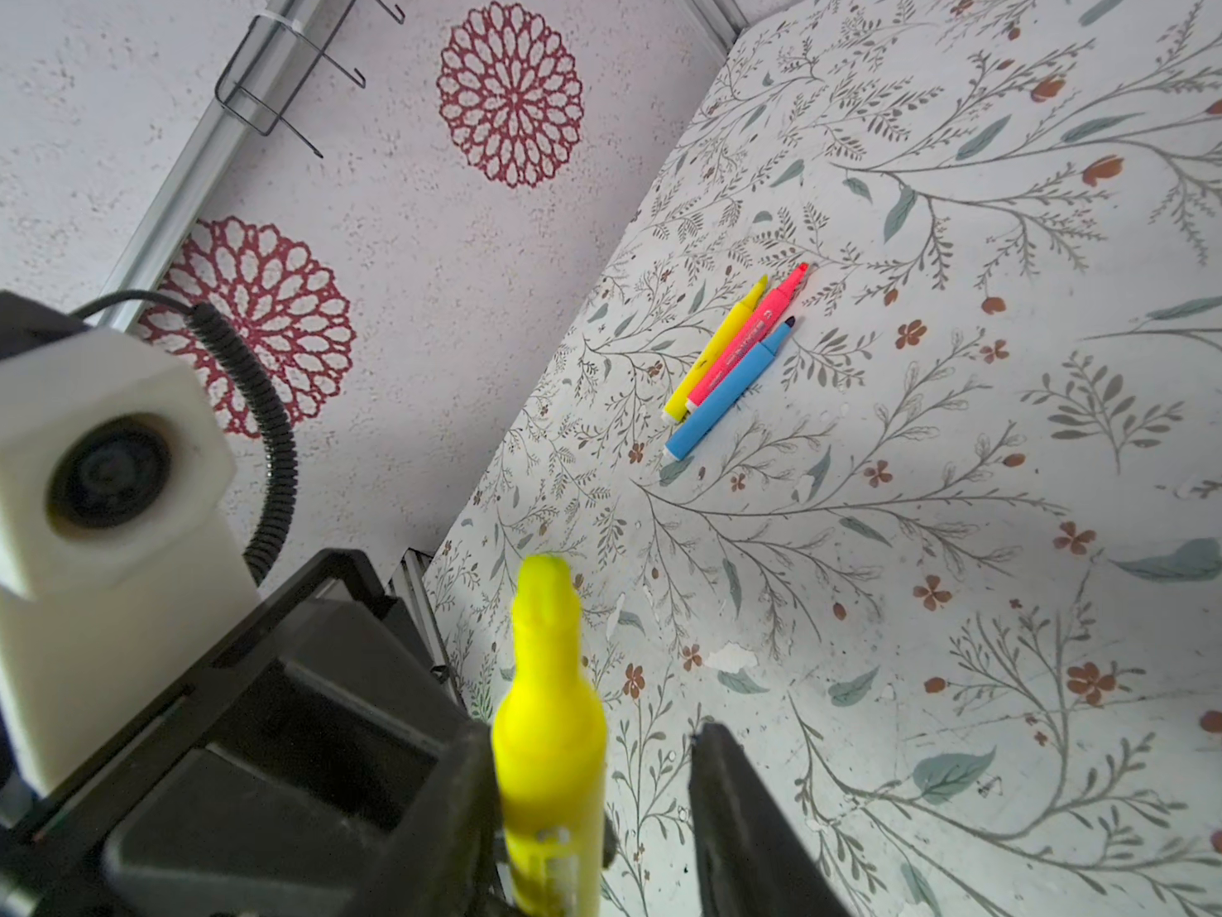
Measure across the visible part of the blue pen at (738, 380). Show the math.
Physical size ≈ 12.2 cm
Edge pixels: (668, 458), (794, 319)
Size in the image = √((794 − 668)² + (458 − 319)²) = 188 px
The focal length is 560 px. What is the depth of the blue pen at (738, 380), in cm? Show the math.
Depth = focal length × physical size ÷ size in the image = 560 × 12.2 ÷ 188 = 36.3 cm
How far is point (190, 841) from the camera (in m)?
0.096
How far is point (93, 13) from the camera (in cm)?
45.9
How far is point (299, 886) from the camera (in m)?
0.092
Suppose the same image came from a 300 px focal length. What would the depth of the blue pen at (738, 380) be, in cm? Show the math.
Depth = focal length × physical size ÷ size in the image = 300 × 12.2 ÷ 188 = 19.5 cm
